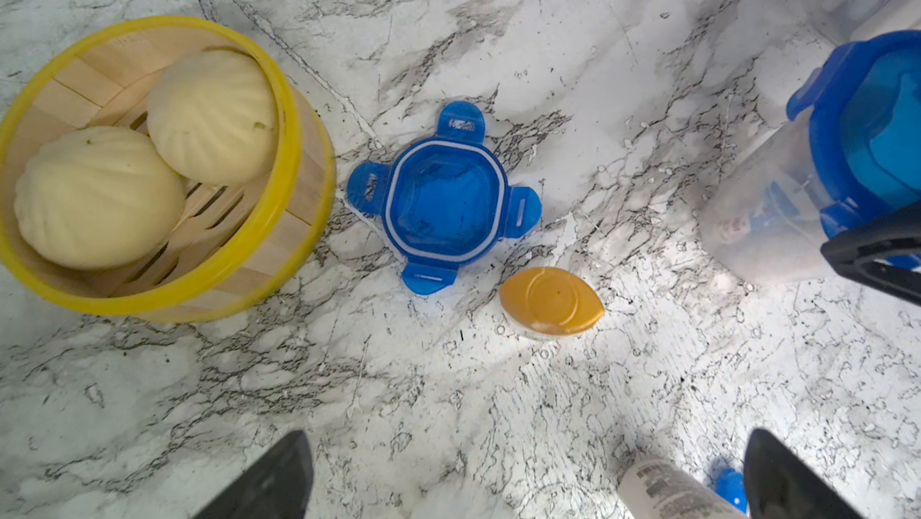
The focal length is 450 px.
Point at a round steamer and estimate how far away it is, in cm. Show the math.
Pixel: (242, 239)
Endpoints: (142, 318), (179, 17)
Size in the image = √((179 − 142)² + (318 − 17)²) = 303 px
Physical size ≈ 15.8 cm
Depth = focal length × physical size ÷ size in the image = 450 × 15.8 ÷ 303 = 23.5 cm
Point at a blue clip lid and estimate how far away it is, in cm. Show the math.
Pixel: (445, 205)
Endpoints: (387, 236), (498, 161)
Size in the image = √((498 − 387)² + (236 − 161)²) = 134 px
Physical size ≈ 8.3 cm
Depth = focal length × physical size ÷ size in the image = 450 × 8.3 ÷ 134 = 27.9 cm
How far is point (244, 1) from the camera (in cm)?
33.0
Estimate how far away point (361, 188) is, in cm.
29.7
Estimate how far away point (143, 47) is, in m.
0.272
